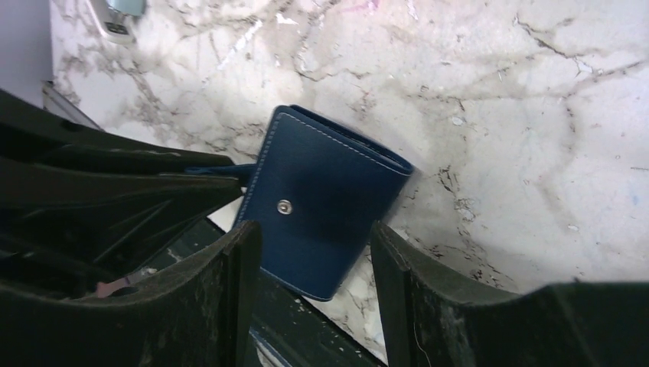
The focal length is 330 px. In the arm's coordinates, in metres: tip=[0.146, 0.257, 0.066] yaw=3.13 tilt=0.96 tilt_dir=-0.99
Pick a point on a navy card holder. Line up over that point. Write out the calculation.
Navy card holder: at (330, 177)
Spot straight below the gripper: (356, 214)
Error right in the image ≈ -0.009 m
Error up in the image ≈ 0.020 m
Image right, in the arm's axes = (cos(yaw), sin(yaw)) = (cos(3.13), sin(3.13)) = (-1.000, 0.012)
Image up, in the arm's axes = (-sin(yaw), cos(yaw)) = (-0.012, -1.000)
Move = error right × image right + error up × image up = -0.009 × (-1.000, 0.012) + 0.020 × (-0.012, -1.000) = (0.009, -0.020) m
New position = tip + move = (0.146, 0.257) + (0.009, -0.020) = (0.155, 0.237) m
Distance to move = √(0.009² + (-0.020)²) = 0.022 m
Lined up already (within 0.02 m)? 0.022 ≥ 0.02, so no
